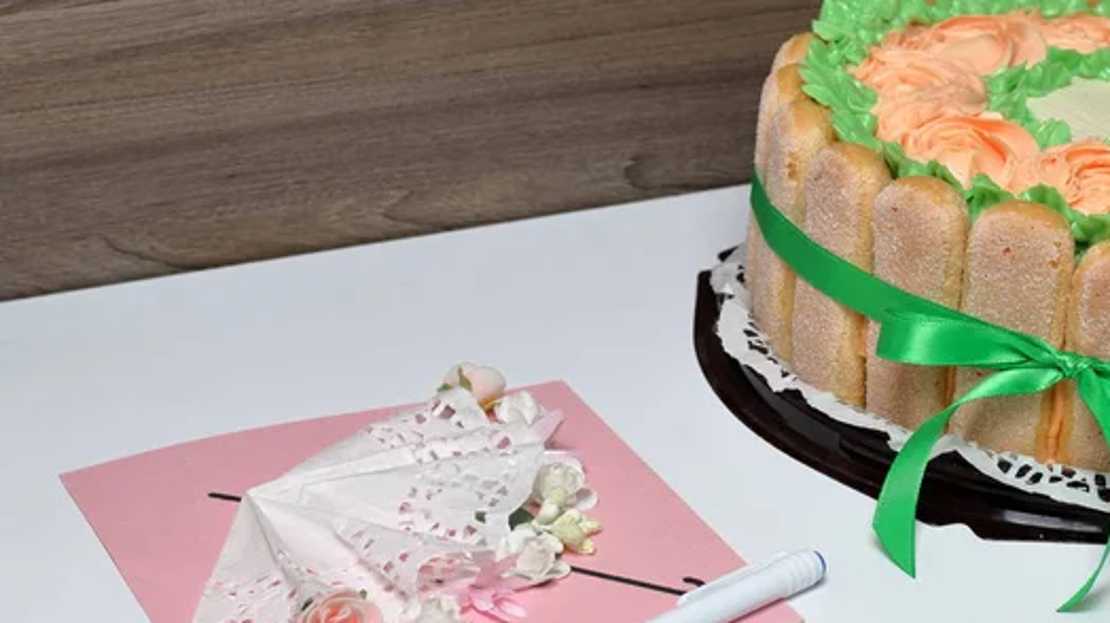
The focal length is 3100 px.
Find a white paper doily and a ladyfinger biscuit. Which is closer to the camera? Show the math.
White paper doily: at (378, 518), depth ≈ 91.9 cm
Ladyfinger biscuit: at (763, 132), depth ≈ 101.9 cm
Depths: 91.9 < 101.9
Answer: white paper doily
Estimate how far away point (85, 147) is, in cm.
106.4
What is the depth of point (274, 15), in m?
1.07
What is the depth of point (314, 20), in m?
1.08
